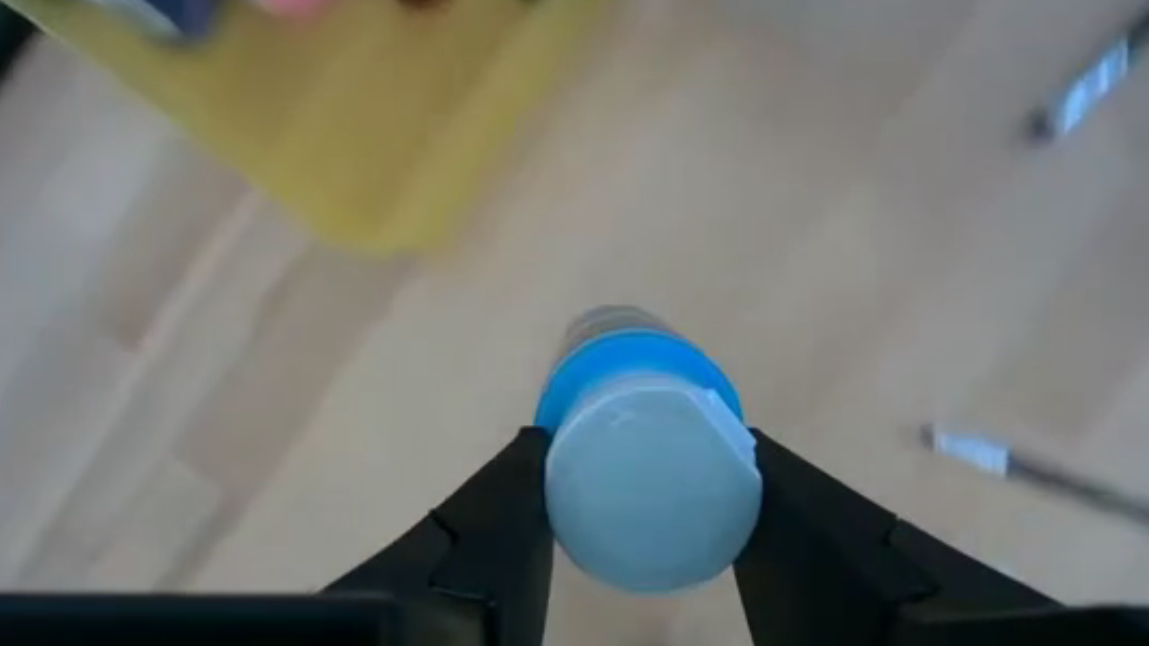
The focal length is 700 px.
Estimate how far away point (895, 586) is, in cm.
6.1
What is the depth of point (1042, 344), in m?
0.30
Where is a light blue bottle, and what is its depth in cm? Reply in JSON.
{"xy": [651, 461], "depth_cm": 8.6}
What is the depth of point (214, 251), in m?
0.34
